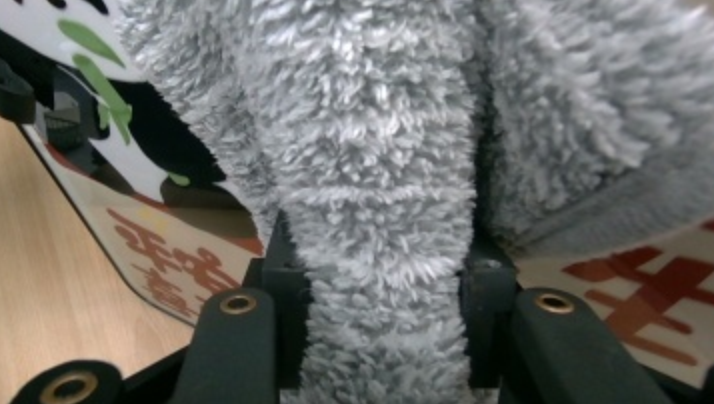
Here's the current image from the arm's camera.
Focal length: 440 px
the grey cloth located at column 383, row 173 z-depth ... 71 mm
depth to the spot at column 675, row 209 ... 67 mm
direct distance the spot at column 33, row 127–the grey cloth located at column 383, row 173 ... 200 mm
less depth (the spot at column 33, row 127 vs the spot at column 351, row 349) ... the spot at column 351, row 349
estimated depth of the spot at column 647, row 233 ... 71 mm
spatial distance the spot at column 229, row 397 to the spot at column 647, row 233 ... 67 mm
